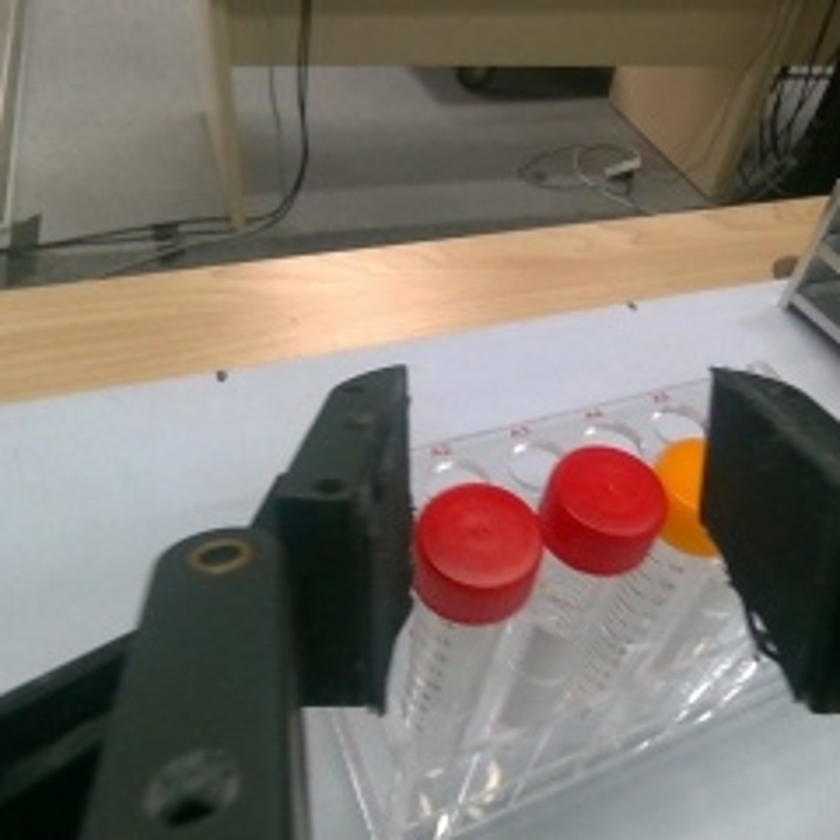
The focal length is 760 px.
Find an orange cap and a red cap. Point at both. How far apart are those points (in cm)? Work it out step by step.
Orange cap: at (680, 463), depth ≈ 14.1 cm
Red cap: at (481, 551), depth ≈ 11.6 cm
Gap in the image plane ≈ 3.9 cm
Depth gap = 14.1 − 11.6 = 2.5 cm
Distance = √(gap in the image plane² + depth gap²) = √(3.9² + 2.5²) = 4.6 cm
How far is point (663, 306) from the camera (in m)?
0.387
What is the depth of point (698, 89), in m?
1.888
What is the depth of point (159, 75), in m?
2.079
